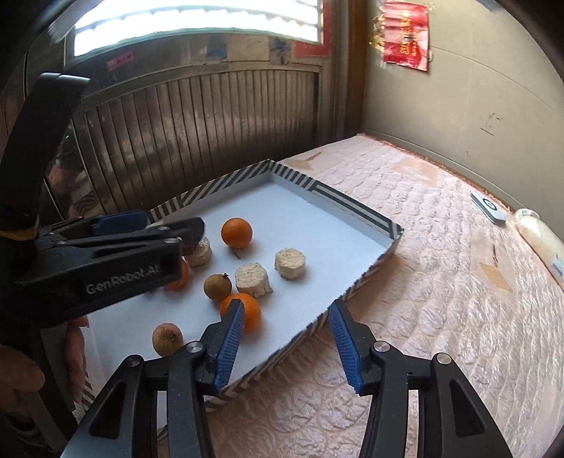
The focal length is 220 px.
Q: How much is the distance from the point at column 351, row 244 to the point at column 439, row 193? Give it in cm. Roughly is fine.
A: 27 centimeters
Q: How much is the distance from the point at column 298, row 215 to the point at column 400, row 396? Give it in cm. Roughly is fine.
A: 24 centimeters
Q: How much is the distance from the point at column 164, row 377 to the point at column 388, row 393? Give it in cm. Roughly is fine.
A: 8 centimeters
Q: depth of the point at column 426, row 237
Give it in cm. Roughly is fine.
A: 25 centimeters
